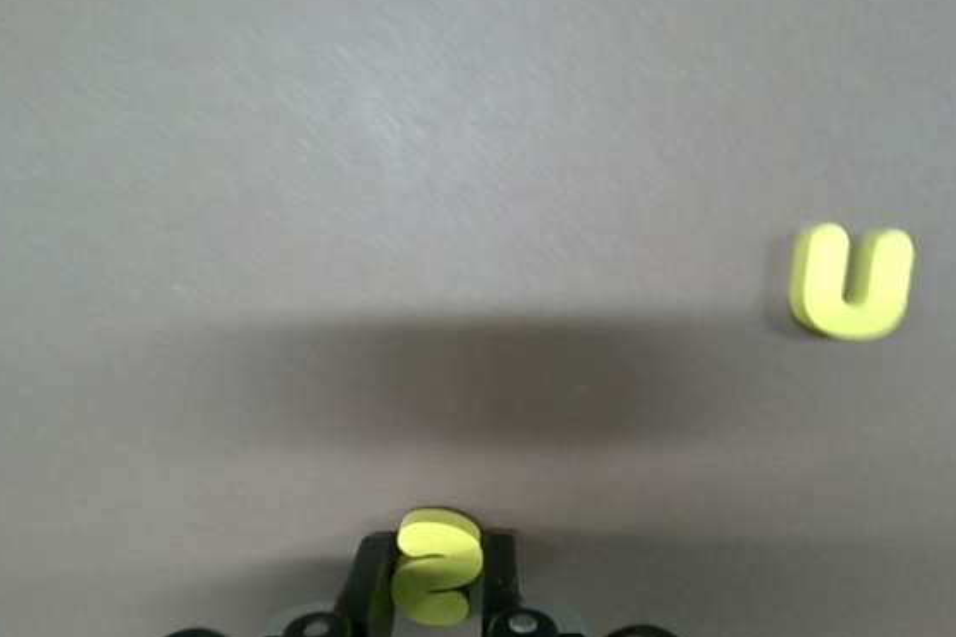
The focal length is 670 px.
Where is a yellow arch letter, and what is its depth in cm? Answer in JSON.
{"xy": [850, 315], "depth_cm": 14.6}
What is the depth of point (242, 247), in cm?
15.2
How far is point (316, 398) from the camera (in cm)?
15.5
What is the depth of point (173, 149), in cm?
14.9
